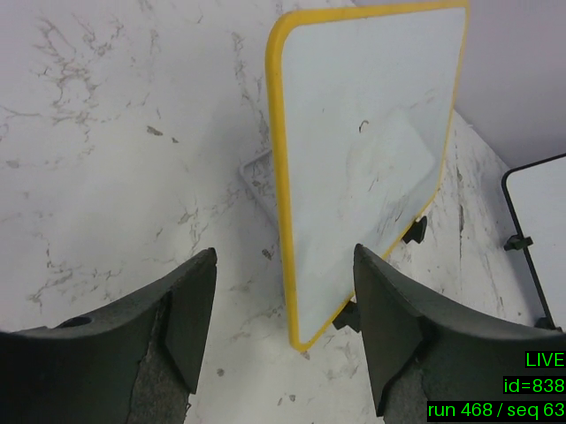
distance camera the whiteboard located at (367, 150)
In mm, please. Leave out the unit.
239
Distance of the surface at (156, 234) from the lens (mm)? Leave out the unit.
234
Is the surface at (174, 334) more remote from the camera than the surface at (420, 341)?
Yes.
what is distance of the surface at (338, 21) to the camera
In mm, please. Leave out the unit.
171
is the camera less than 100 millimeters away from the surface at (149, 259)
No.
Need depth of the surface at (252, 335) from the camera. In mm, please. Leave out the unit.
255
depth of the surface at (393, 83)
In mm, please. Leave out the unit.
241
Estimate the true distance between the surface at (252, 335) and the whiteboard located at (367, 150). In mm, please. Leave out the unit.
157
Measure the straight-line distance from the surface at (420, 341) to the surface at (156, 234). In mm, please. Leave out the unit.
199
